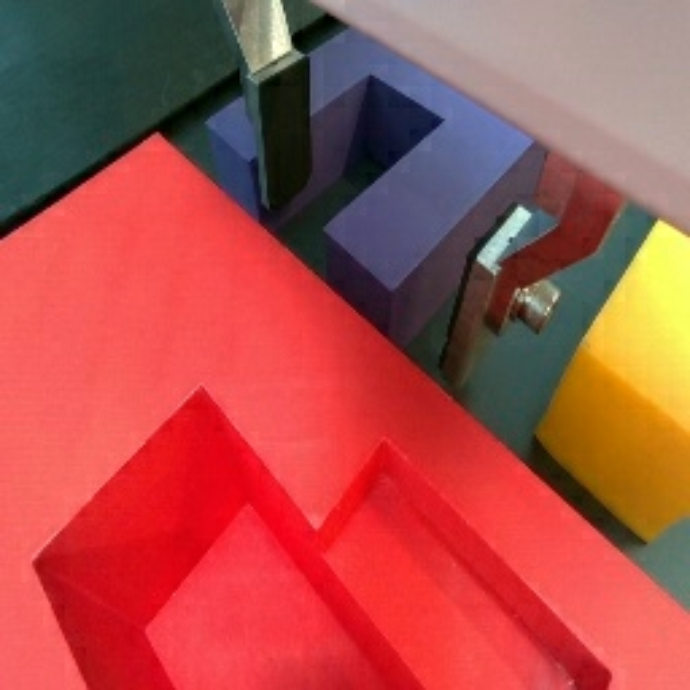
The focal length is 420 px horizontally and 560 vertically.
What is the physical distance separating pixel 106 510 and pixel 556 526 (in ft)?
0.254

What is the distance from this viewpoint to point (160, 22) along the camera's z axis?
20.7 cm

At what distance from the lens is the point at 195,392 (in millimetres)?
81

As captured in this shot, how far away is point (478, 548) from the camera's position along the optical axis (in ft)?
0.225

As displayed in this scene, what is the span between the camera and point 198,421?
85 millimetres

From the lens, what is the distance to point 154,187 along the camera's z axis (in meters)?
0.109

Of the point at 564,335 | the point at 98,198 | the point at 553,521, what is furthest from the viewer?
the point at 564,335

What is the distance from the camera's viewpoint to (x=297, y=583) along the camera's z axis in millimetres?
111

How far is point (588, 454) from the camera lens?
117 mm

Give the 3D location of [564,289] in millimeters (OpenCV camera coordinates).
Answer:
(87, -17, 160)

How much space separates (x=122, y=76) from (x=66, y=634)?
0.647 feet

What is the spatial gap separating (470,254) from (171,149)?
0.275ft

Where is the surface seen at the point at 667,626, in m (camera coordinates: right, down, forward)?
(0.047, 0.030, 0.060)

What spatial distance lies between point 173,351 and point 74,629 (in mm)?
39

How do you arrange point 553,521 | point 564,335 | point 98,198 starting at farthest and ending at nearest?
point 564,335
point 98,198
point 553,521

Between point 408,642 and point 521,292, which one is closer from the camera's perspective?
point 408,642

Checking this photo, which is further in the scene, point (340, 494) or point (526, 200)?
point (526, 200)

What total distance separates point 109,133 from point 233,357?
0.162m

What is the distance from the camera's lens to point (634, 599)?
0.062 m

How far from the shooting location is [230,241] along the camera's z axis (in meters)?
0.099

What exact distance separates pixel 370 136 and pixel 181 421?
150 millimetres

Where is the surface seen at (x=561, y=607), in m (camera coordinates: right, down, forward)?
(0.033, 0.029, 0.062)

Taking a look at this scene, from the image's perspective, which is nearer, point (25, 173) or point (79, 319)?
point (79, 319)
